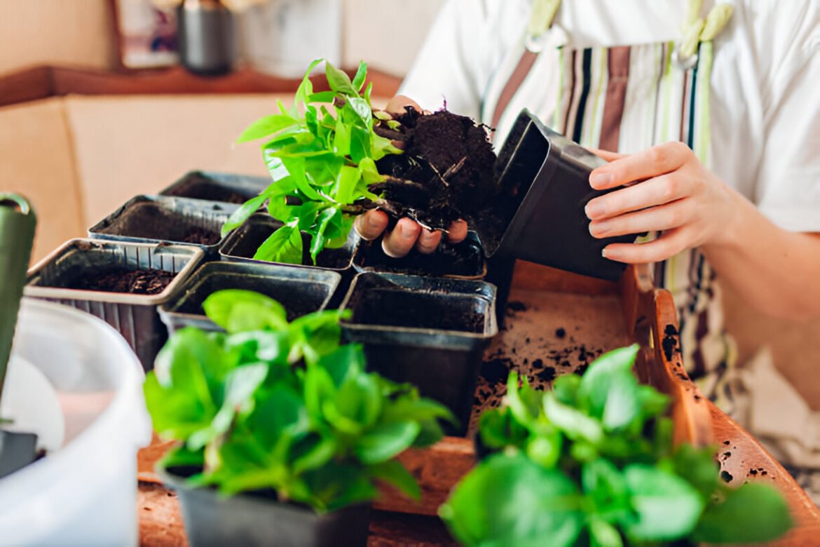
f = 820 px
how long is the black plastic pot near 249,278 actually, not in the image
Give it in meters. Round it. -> 0.11m
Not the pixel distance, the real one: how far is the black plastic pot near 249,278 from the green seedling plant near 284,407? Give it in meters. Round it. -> 0.17m
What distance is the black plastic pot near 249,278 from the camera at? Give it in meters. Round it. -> 0.49m
